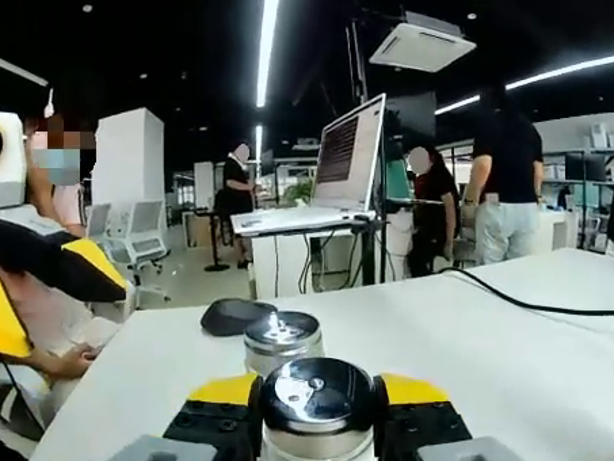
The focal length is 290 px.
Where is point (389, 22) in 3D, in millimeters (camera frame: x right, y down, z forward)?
(775, -2052, 2163)

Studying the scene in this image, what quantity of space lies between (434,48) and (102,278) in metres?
3.347

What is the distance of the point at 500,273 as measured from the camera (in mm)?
481

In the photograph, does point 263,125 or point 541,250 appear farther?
point 263,125

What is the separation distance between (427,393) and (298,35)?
2.705ft

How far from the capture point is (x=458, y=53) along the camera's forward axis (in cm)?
238.3

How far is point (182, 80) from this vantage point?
3710mm

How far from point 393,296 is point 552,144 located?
223.73 inches

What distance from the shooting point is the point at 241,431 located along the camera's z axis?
0.062m

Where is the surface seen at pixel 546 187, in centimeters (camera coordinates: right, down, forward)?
(430.5, -86.2, 377.6)

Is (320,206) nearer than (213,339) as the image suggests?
No

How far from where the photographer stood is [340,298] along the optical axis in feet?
1.412

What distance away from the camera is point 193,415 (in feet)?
0.219

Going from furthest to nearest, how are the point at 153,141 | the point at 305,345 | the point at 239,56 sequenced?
the point at 153,141, the point at 239,56, the point at 305,345

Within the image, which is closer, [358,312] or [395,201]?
[358,312]

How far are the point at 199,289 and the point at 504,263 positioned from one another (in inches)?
112.78

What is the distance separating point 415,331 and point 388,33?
296.2cm

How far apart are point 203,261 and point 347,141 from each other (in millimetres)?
4052

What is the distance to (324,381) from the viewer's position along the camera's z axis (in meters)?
0.101

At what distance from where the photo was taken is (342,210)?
1.918 feet

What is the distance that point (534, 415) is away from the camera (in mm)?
128

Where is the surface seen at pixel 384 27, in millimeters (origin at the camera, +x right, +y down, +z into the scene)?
(752, -2073, 2288)

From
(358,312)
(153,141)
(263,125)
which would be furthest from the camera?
(263,125)
